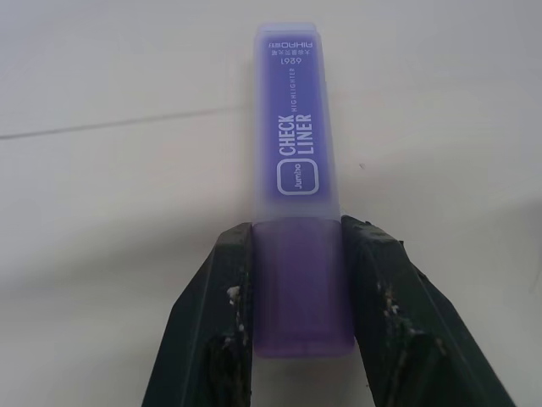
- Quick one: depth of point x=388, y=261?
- Approximately 0.070 metres.
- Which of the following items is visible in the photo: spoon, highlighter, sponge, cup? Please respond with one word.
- Highlighter
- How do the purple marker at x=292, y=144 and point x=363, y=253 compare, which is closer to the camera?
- That's point x=363, y=253.
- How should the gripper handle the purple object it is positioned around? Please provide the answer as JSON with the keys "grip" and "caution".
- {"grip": "Close both fingers evenly on the sides of the darker purple end", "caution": "Use moderate force to avoid cracking the plastic"}
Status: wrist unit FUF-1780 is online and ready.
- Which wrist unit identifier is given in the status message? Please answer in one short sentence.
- The wrist unit identifier is FUF-1780.
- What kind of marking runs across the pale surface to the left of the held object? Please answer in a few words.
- A thin, dark line
